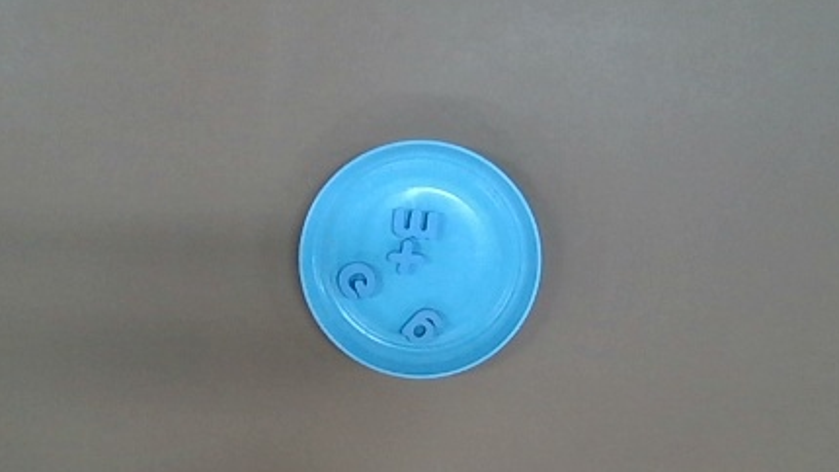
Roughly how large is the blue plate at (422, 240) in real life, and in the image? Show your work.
Actual span ≈ 19.7 cm
Edges: (299, 259), (541, 259)
Span in pixels = 541 - 299 = 242 px
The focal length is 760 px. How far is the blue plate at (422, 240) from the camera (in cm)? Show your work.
Distance from the camera = focal length · actual span / span in pixels = 760 · 19.7 / 242 = 61.9 cm
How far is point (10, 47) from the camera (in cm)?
61.4
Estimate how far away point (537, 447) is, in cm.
66.8
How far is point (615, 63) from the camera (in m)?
0.599
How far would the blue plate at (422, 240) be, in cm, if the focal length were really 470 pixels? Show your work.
Distance from the camera = focal length · actual span / span in pixels = 470 · 19.7 / 242 = 38.3 cm
